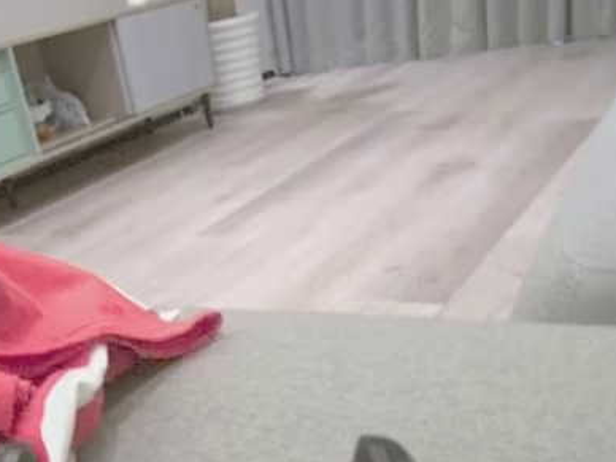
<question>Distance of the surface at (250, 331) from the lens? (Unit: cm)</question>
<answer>Roughly 45.2 centimetres.</answer>
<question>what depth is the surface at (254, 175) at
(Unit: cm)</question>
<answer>It's 241.6 centimetres away.</answer>
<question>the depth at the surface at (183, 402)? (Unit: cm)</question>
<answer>36.0 centimetres from the camera.</answer>
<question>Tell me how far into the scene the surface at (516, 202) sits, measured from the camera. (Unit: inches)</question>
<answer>The surface at (516, 202) sits about 70.1 inches away.</answer>
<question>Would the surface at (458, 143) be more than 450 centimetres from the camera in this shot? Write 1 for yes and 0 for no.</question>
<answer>0</answer>
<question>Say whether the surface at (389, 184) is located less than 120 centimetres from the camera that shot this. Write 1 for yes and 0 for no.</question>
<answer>0</answer>
